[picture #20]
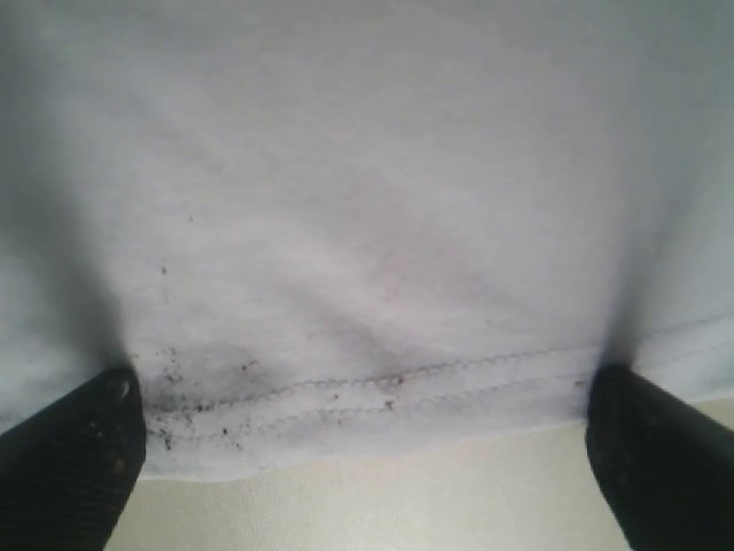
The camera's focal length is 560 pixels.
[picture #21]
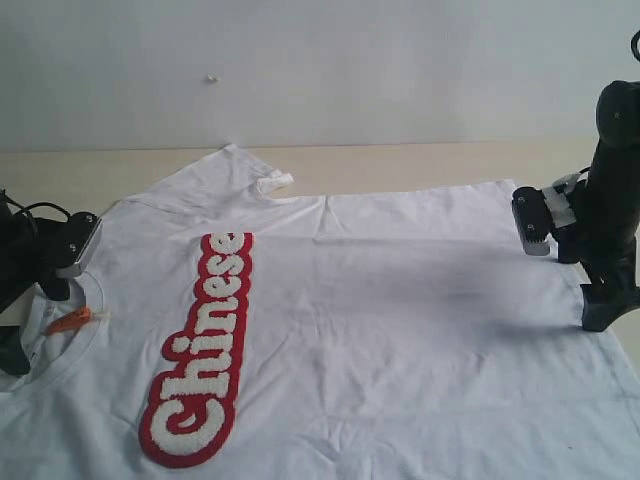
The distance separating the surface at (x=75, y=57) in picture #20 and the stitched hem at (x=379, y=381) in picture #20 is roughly 3 inches.
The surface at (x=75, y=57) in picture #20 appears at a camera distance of 3 inches.
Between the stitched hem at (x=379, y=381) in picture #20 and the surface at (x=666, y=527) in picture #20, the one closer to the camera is the surface at (x=666, y=527) in picture #20.
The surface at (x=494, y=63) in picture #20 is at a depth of 4 inches.
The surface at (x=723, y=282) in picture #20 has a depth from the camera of 4 inches.
